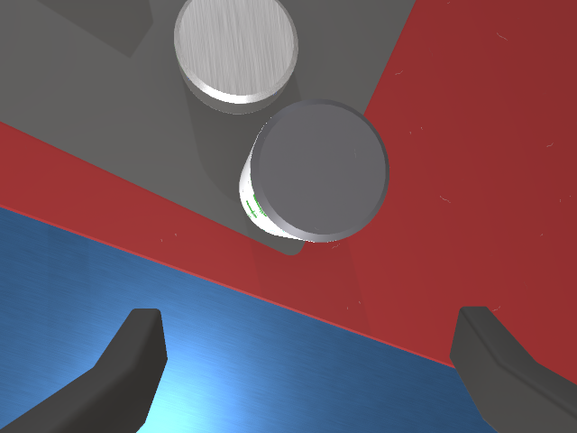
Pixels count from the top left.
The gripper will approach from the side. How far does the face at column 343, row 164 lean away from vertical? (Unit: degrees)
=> approx. 90°
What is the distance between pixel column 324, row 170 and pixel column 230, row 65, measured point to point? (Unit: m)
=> approx. 0.119 metres
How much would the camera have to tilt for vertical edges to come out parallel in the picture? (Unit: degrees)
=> approx. 80°
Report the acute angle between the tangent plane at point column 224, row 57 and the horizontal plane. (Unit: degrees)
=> approx. 0°
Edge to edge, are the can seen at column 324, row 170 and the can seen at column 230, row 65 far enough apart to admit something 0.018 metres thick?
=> yes
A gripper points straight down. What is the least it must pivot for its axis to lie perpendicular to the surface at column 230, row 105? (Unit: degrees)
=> approx. 89°
